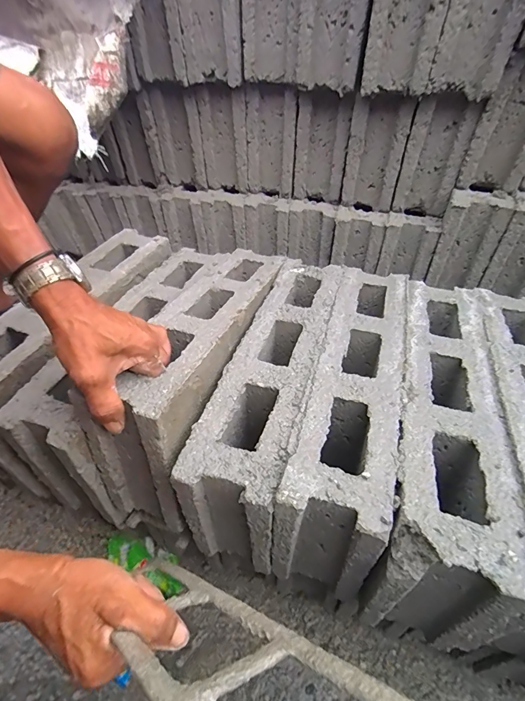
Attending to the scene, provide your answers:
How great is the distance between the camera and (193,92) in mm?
688

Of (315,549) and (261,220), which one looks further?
(261,220)

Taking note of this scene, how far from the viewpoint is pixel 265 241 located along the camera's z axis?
2.745 ft

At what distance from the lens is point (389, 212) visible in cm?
72.7

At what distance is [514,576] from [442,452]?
0.124 m

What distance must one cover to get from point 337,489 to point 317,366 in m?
0.146

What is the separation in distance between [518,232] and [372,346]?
39.1cm

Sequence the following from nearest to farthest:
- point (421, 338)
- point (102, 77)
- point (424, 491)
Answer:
point (424, 491) → point (421, 338) → point (102, 77)

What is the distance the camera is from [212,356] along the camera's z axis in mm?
403

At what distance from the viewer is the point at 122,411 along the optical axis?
13.14 inches

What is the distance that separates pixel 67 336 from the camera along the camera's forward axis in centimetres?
30.7

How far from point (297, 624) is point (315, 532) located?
1.302 feet

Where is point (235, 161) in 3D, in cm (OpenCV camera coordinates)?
(-5.6, -38.8, 76.0)

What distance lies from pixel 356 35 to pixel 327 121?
0.140 metres

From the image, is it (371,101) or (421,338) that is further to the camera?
(371,101)

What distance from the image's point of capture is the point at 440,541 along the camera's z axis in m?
0.283

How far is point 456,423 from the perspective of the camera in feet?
1.192

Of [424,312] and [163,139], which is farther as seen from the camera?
[163,139]

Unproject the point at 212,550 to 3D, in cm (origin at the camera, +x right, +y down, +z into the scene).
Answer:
(-6.1, 24.4, 45.3)

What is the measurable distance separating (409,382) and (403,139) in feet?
1.519

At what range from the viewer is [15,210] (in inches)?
11.89

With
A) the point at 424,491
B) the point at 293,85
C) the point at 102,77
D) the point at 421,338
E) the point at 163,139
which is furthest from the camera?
the point at 163,139

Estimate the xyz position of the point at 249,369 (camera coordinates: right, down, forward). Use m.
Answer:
(-0.015, 0.022, 0.422)
